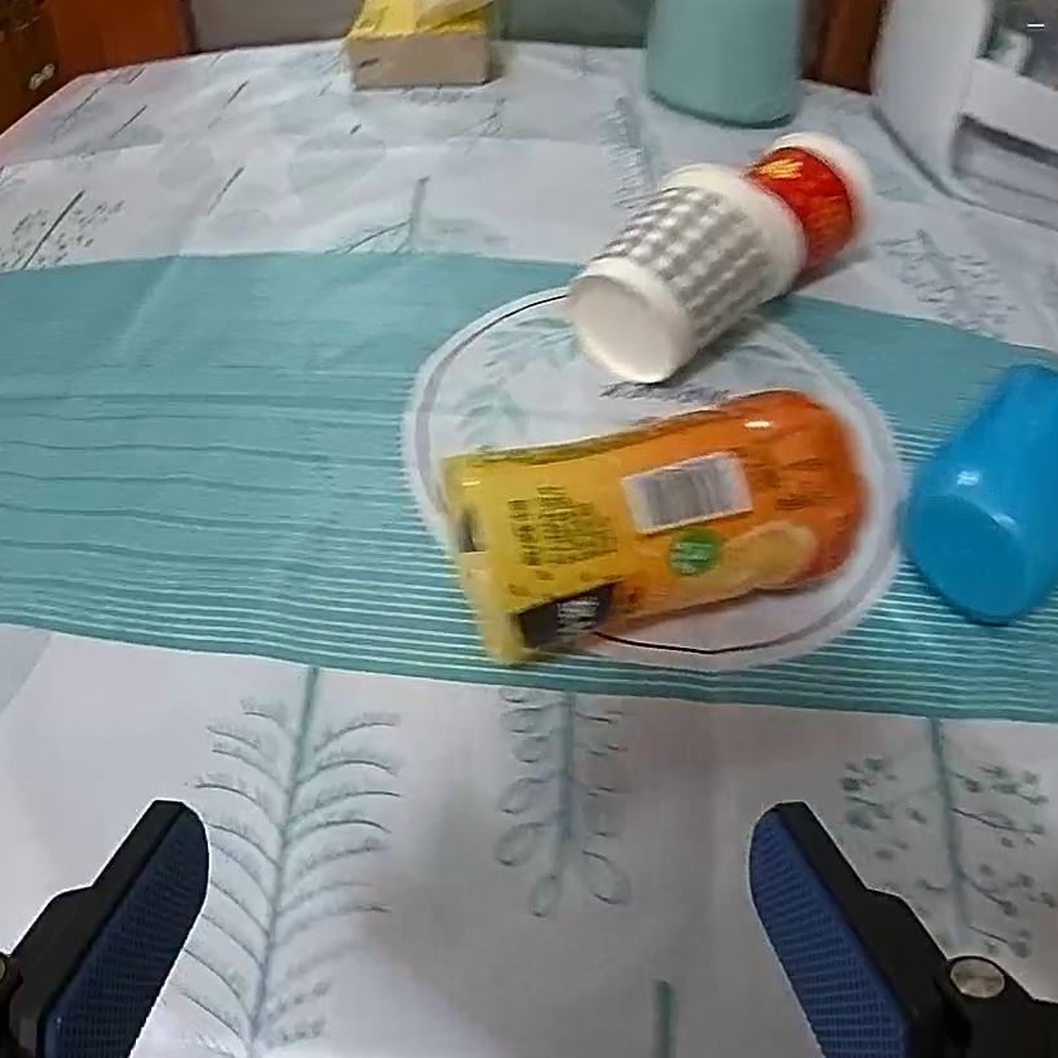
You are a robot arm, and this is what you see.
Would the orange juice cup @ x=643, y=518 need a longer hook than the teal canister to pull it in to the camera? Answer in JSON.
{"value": "no"}
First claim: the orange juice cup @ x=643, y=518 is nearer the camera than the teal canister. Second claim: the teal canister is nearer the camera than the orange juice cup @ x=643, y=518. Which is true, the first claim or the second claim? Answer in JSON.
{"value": "the first claim"}
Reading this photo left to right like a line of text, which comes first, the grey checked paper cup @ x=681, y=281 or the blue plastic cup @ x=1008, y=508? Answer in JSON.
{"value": "the grey checked paper cup"}
